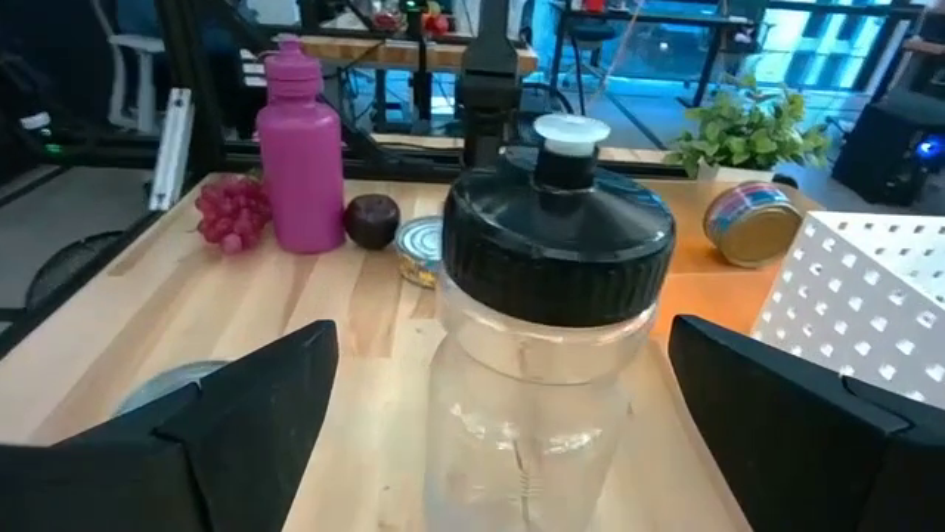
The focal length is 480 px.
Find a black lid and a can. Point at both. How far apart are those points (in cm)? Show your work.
Black lid: pixel (558, 234), depth ≈ 11.8 cm
Can: pixel (753, 216), depth ≈ 47.4 cm
Offset in the image plane ≈ 26.3 cm
Depth offset = 47.4 − 11.8 = 35.6 cm
Straight-line distance = √(offset in the image plane² + depth offset²) = √(26.3² + 35.6²) = 44.3 cm
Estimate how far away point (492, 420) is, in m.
0.145
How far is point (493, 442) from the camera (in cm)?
15.0
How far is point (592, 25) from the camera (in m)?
4.058
